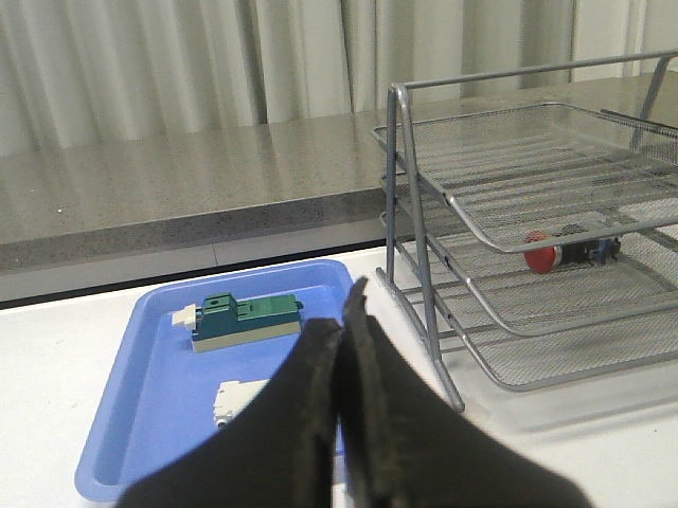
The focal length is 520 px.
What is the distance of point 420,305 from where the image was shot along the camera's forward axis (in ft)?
1.903

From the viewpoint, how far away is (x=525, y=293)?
57.6 centimetres

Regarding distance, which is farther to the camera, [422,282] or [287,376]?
[422,282]

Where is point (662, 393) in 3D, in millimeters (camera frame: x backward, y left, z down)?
(-456, -280, 139)

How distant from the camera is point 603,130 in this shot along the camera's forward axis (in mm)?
582

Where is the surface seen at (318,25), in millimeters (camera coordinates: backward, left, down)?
(-1047, 42, -413)

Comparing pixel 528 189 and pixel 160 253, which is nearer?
pixel 528 189

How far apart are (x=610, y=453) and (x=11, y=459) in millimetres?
482

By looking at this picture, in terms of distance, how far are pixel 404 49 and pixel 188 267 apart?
69.3cm

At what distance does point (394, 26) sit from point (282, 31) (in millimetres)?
232

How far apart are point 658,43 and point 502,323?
4.046 ft

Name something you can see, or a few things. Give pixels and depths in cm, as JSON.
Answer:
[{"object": "rack", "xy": [509, 202], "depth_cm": 48.0}]

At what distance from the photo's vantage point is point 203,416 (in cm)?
46.2

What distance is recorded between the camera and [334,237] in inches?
28.70

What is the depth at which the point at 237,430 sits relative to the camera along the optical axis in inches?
2.73

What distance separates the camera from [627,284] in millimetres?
566

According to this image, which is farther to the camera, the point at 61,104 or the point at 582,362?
the point at 61,104

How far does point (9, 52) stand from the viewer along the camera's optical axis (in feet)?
3.341
